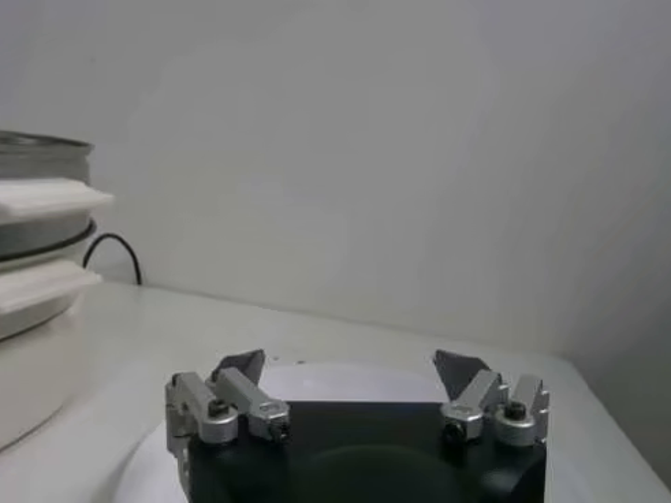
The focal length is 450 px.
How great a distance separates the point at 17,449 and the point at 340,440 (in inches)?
12.68

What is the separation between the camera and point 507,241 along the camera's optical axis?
23.10 inches

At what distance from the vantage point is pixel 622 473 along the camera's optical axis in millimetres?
391

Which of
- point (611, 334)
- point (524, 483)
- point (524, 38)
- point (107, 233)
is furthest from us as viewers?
point (107, 233)

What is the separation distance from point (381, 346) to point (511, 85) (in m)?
0.364

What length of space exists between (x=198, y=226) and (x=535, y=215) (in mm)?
466

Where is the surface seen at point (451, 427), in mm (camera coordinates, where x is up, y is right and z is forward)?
(-59, 39, 150)

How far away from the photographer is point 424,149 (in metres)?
0.580

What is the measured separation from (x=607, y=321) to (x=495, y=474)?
552mm

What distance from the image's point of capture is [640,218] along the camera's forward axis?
21.65 inches

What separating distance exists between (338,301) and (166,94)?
0.382 metres

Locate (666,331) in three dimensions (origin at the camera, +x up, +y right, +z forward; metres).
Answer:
(-0.103, 0.425, 0.575)

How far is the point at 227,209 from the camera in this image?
64.8 cm

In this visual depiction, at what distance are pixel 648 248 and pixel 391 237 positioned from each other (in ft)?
1.043

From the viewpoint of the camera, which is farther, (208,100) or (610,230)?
(208,100)

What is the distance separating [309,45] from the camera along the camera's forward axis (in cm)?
57.9

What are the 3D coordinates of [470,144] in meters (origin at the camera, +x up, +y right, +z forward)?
(0.136, 0.171, 0.568)

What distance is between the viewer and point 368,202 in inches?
23.98

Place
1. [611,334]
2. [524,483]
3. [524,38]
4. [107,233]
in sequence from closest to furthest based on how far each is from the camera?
1. [524,483]
2. [524,38]
3. [611,334]
4. [107,233]

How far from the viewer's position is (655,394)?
1.958 ft

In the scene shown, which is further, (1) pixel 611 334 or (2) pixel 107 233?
(2) pixel 107 233

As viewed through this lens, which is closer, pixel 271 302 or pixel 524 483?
pixel 524 483

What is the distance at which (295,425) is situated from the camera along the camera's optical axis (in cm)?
15.3
